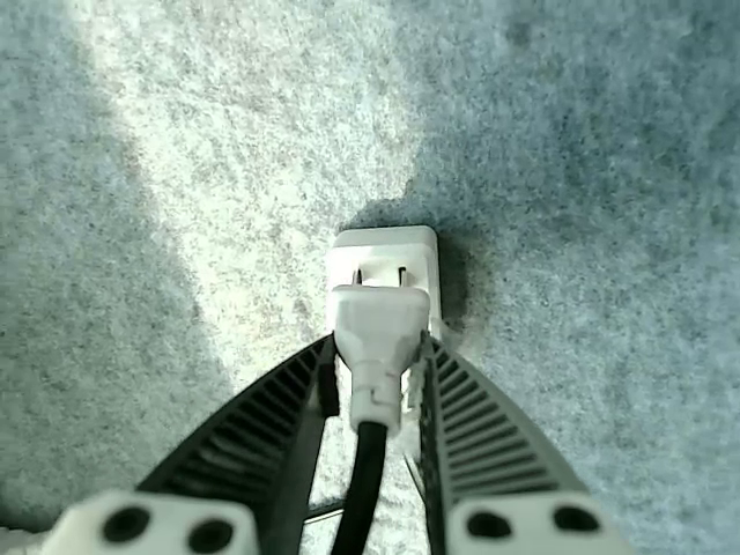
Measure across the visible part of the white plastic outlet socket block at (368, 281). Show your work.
True span ~ 3.0 cm
Opposite edges: (328, 281), (438, 281)
Span in pixels = 438 - 328 = 110 px
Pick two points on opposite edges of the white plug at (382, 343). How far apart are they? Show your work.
True span ~ 3.2 cm
Opposite edges: (379, 287), (387, 425)
Span in pixels = sqrt((387 - 379)**2 + (425 - 287)**2) = 138 px
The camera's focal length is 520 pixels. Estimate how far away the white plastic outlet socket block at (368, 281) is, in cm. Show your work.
Distance from the camera = focal length * true span / span in pixels = 520 * 3.0 / 110 = 14.2 cm
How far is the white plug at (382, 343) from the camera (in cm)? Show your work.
Distance from the camera = focal length * true span / span in pixels = 520 * 3.2 / 138 = 12.1 cm
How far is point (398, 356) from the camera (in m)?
0.12
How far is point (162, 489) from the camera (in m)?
0.08
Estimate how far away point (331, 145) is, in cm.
14.5
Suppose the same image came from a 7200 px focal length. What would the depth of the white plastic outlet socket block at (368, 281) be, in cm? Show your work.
Distance from the camera = focal length * true span / span in pixels = 7200 * 3.0 / 110 = 196.4 cm
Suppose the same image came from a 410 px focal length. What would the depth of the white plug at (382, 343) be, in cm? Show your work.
Distance from the camera = focal length * true span / span in pixels = 410 * 3.2 / 138 = 9.5 cm
